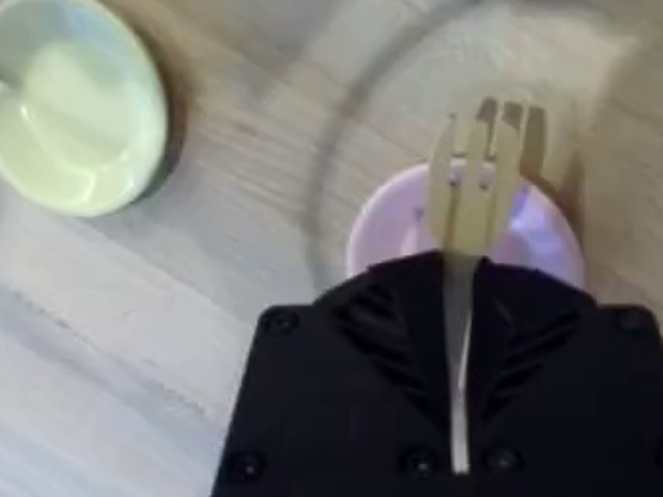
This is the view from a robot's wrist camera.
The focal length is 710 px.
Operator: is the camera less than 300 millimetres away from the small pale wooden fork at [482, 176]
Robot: yep
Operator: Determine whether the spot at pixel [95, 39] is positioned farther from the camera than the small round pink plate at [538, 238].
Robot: yep
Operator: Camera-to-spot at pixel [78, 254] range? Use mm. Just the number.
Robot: 298
